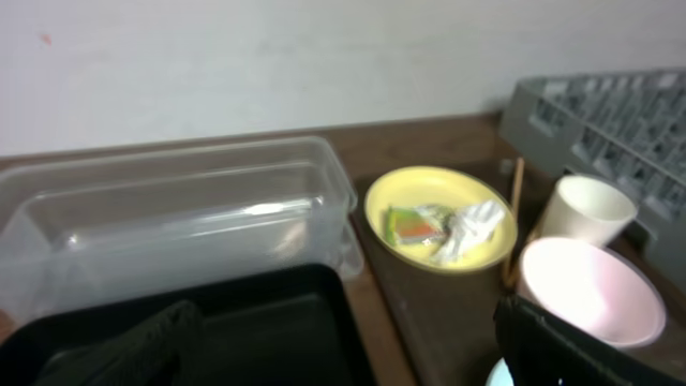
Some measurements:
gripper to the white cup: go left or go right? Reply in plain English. Hmm, right.
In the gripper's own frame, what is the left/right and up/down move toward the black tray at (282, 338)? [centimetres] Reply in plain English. Aligning the claw with the black tray at (282, 338) in the gripper's frame takes 5.8 cm left and 18.8 cm down.
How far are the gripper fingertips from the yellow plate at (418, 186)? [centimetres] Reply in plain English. I'd put it at 42.3 cm.
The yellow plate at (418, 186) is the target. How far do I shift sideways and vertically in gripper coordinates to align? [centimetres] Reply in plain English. The gripper should go 10.5 cm right and 13.9 cm down.
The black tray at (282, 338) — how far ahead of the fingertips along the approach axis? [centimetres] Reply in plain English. 15.8 cm along the approach axis.
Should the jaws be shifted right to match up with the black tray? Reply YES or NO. NO
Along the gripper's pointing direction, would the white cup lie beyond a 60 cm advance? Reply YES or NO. NO
